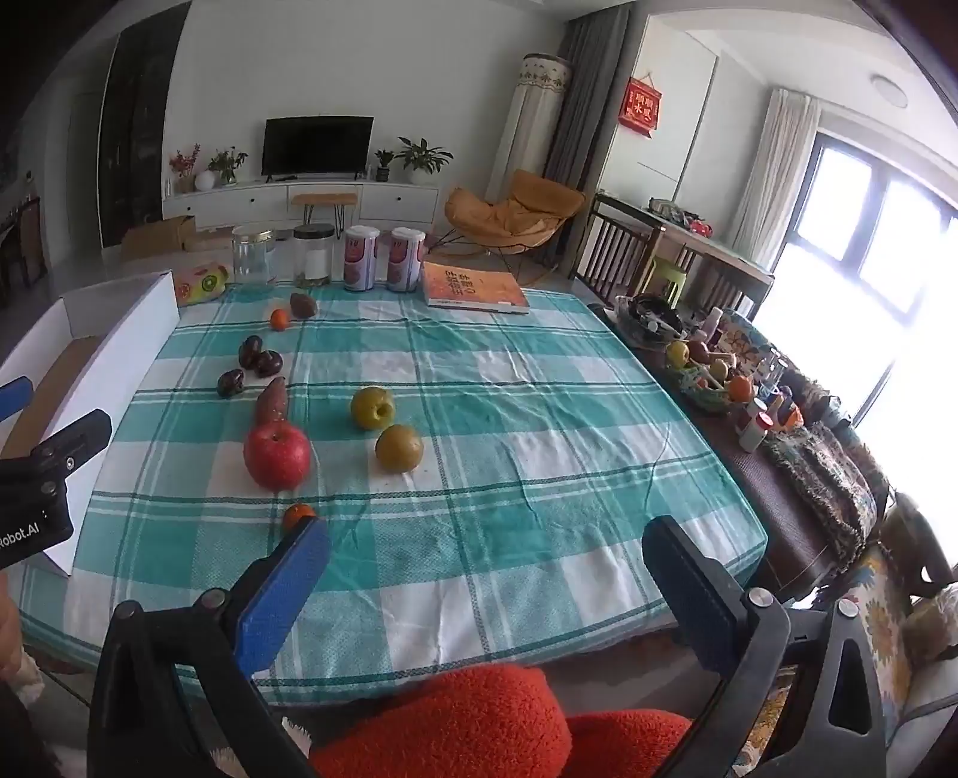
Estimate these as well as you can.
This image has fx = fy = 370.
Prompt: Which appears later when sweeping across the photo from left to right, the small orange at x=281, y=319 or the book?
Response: the book

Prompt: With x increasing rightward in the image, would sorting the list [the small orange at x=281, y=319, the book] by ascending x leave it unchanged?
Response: yes

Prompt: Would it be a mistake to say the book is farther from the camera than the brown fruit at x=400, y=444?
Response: no

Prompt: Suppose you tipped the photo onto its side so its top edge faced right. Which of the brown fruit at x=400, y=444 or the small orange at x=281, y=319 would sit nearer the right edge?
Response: the small orange

